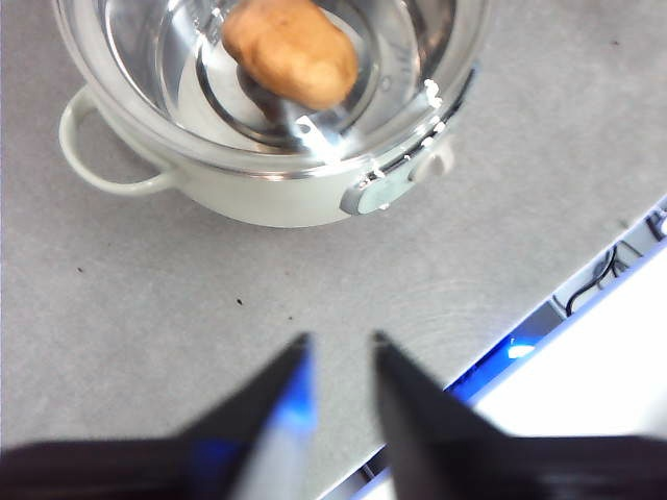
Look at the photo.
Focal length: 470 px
The straight-line distance between the orange-brown potato seen at <289, 52> and the spot at pixel <340, 166> is 0.110 m.
Between the spot at pixel <602, 49> and the orange-brown potato seen at <289, 52>, the lens is nearest to the orange-brown potato seen at <289, 52>.
Of the spot at pixel <188, 131> and the spot at pixel <352, 40>, the more remote from the camera is the spot at pixel <352, 40>.
In camera coordinates, the pot seen at <261, 198> has a depth of 0.275 m.
Looking at the spot at pixel <340, 166> and the spot at pixel <495, 257>, what sits nearer the lens is the spot at pixel <340, 166>.
The camera depth at the spot at pixel <267, 321> is 0.374 m.
The image puts the spot at pixel <189, 381> at a depth of 0.365 m.
